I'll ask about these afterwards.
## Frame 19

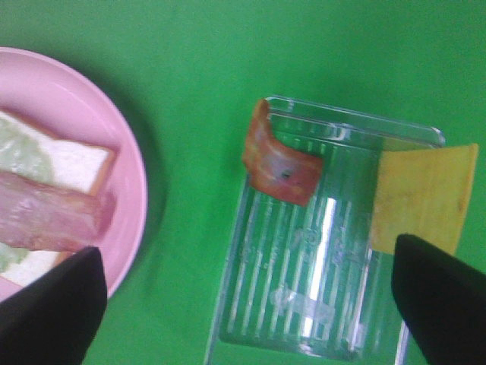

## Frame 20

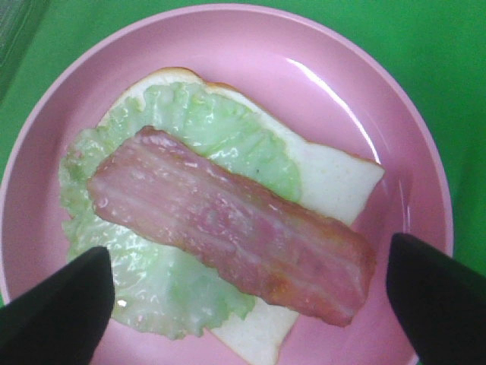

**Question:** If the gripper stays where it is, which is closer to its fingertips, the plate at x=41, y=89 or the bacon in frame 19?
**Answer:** The bacon.

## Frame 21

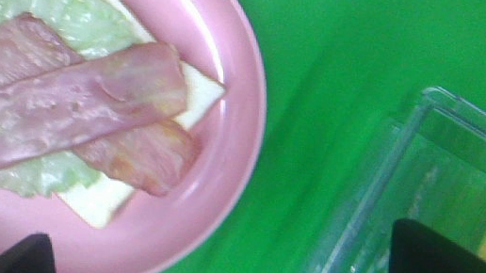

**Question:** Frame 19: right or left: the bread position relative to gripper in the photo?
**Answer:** Left.

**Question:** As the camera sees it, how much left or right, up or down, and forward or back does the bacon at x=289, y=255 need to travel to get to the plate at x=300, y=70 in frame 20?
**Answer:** Right 1.0 cm; up 9.0 cm; forward 3.3 cm.

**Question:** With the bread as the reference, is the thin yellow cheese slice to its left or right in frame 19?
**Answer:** Right.

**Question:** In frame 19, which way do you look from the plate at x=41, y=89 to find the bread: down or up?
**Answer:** Down.

